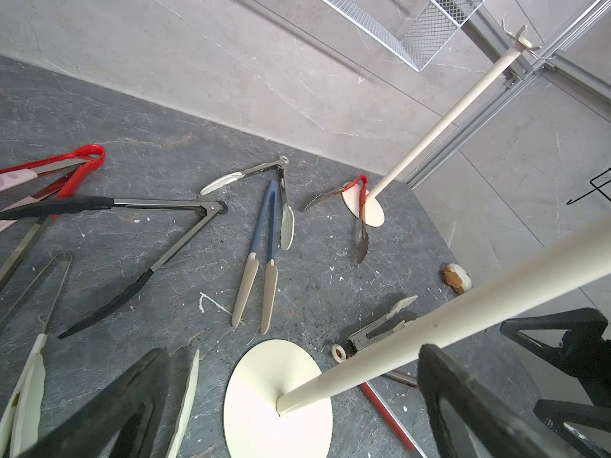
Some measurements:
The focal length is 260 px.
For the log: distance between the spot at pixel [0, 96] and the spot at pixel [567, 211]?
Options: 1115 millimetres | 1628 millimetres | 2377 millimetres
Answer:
1115 millimetres
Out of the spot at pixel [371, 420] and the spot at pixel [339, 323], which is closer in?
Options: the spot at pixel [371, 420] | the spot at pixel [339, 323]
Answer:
the spot at pixel [371, 420]
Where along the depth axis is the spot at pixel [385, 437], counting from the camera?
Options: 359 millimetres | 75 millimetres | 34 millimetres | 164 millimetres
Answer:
359 millimetres
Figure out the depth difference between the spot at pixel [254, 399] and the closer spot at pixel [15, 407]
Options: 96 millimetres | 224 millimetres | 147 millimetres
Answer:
96 millimetres
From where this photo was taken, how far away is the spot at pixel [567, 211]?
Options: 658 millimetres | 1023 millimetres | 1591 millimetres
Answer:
658 millimetres
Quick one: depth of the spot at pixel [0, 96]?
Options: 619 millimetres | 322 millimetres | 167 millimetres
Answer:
322 millimetres
